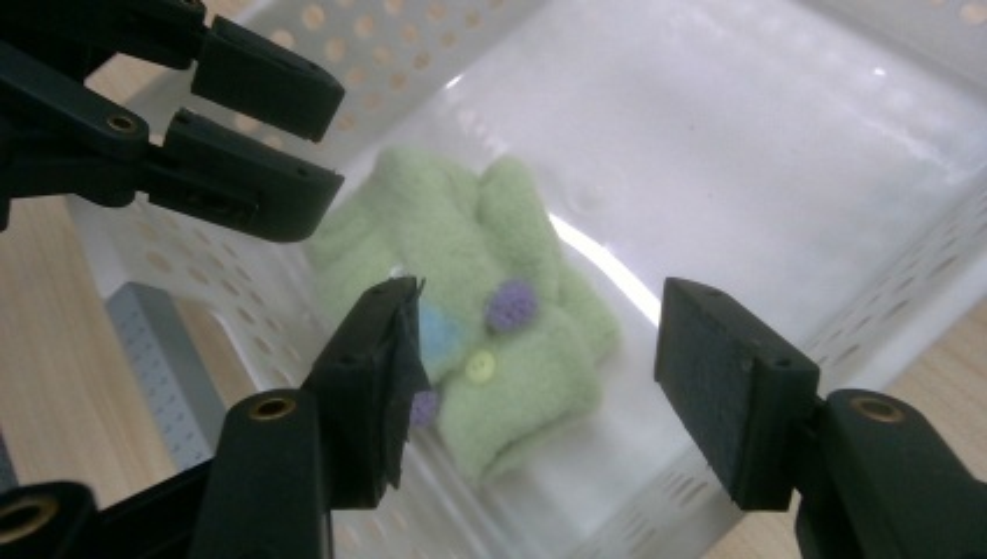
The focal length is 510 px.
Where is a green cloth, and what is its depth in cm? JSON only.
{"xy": [441, 224], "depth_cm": 15.5}
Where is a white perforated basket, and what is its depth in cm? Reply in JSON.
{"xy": [748, 133], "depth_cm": 20.5}
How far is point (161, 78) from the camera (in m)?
0.173
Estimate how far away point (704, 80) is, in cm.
21.7
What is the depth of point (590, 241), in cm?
20.5
